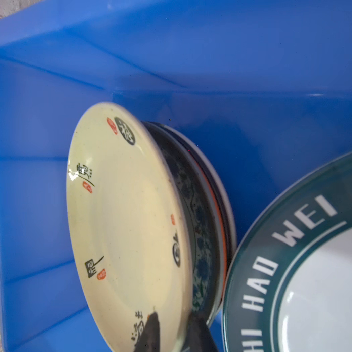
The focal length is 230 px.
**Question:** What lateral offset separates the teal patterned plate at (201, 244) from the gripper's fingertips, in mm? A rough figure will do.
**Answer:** 16 to the right

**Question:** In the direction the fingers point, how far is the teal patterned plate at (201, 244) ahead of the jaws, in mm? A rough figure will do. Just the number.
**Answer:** 36

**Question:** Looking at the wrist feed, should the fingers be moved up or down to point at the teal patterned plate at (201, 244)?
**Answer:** up

